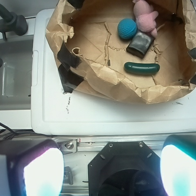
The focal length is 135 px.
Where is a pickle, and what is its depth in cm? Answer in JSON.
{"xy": [142, 67], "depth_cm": 27.6}
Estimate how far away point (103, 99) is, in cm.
29.2
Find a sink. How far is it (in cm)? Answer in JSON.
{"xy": [6, 73], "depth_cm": 32.7}
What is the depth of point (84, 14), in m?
0.296
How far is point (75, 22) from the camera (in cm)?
30.4
